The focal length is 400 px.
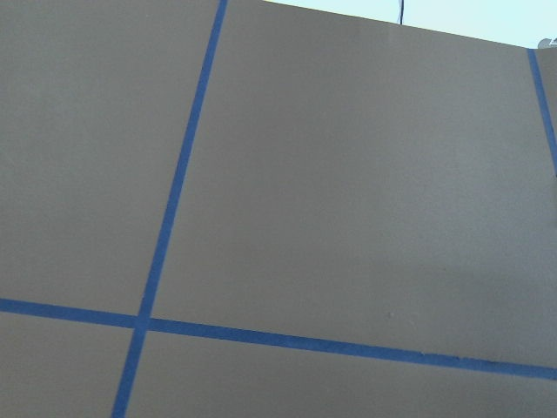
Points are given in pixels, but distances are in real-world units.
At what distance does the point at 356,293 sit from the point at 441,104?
0.826 ft

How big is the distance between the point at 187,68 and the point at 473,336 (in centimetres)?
39.0

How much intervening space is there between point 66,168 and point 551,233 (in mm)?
481

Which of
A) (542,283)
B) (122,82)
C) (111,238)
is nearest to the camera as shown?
(111,238)

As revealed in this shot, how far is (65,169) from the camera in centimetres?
37.7

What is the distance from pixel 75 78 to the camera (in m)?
0.42

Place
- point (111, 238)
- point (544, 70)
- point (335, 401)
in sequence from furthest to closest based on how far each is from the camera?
point (544, 70)
point (111, 238)
point (335, 401)

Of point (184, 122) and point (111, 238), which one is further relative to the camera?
point (184, 122)

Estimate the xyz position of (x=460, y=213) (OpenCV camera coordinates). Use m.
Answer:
(0.184, 0.003, 0.407)

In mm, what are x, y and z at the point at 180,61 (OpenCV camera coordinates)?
(-108, -164, 445)

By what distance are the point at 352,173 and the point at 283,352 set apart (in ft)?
0.61

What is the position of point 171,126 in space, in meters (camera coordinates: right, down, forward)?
(-0.109, -0.085, 0.410)

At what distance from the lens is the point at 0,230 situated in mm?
346

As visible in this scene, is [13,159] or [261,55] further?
[261,55]

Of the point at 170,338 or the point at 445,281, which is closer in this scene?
the point at 170,338

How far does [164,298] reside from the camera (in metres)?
0.34

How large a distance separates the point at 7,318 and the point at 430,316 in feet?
1.16

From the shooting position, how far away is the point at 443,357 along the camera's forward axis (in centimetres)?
34.6

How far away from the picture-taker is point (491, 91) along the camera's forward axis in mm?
481

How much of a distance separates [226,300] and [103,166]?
0.17m

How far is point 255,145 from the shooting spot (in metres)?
0.41

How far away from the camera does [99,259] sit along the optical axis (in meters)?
0.35

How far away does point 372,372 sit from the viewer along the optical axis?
33.4cm
